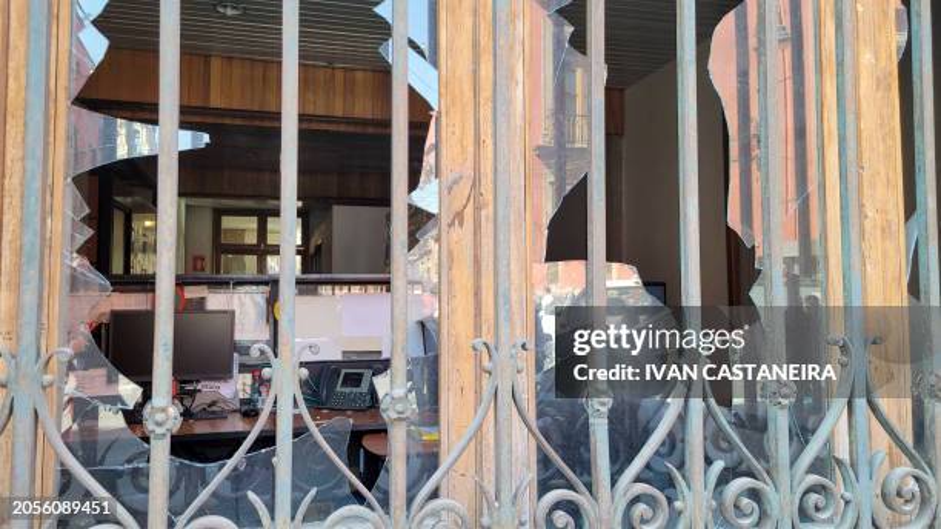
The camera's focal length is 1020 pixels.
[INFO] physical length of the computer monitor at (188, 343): 0.47 m.
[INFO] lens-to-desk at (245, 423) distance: 3.60 m.
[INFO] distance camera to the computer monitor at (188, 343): 3.77 m.
